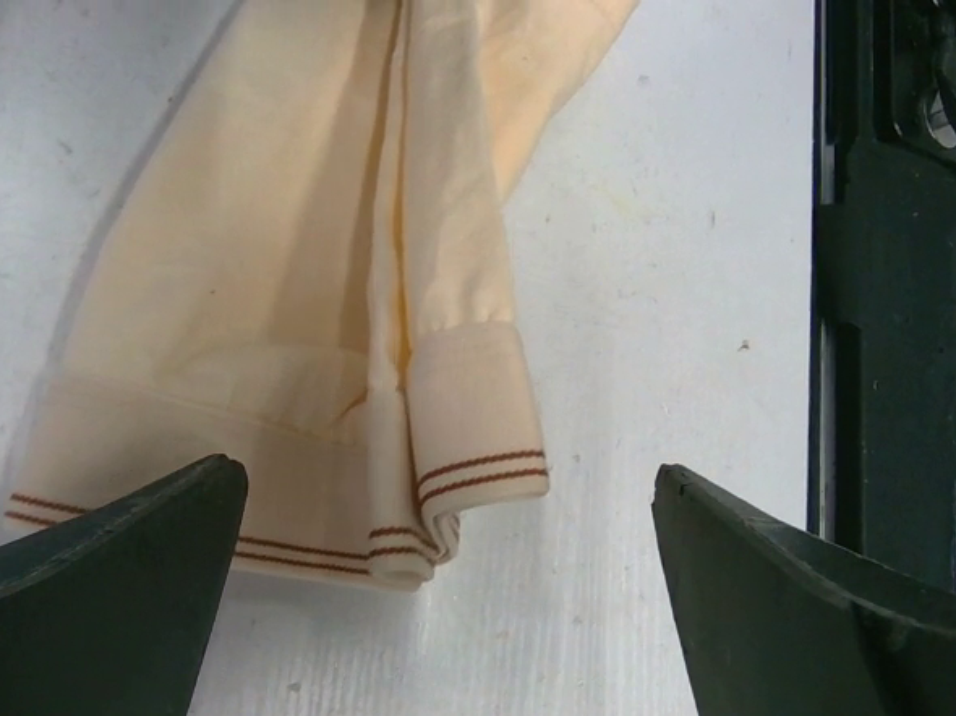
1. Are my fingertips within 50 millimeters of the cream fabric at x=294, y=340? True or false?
false
